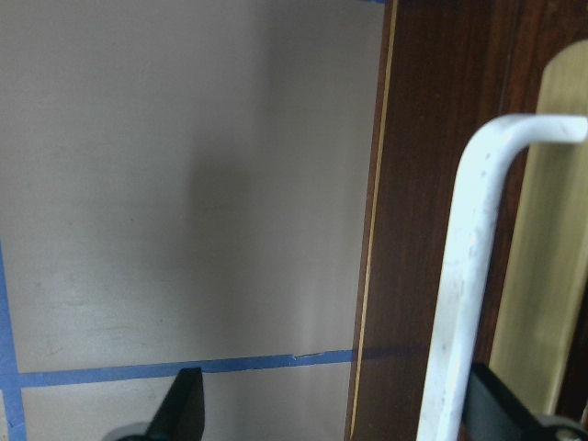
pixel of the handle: (449, 276)
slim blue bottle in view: 0.
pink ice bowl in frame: 0.
